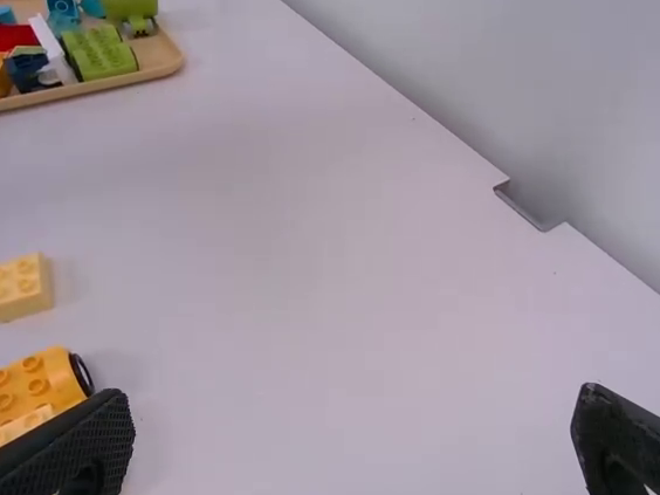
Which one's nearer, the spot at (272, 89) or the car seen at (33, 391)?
the car seen at (33, 391)
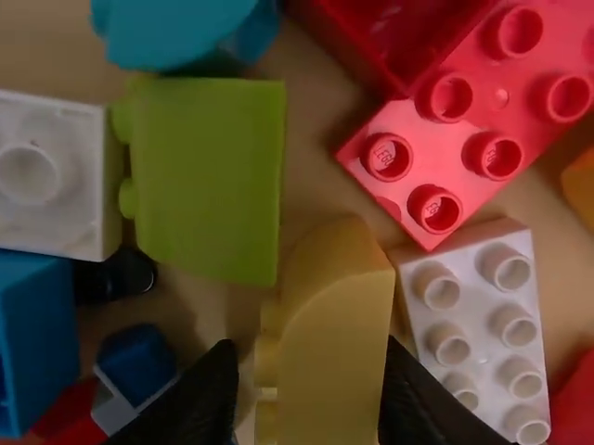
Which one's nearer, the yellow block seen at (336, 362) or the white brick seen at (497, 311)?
the yellow block
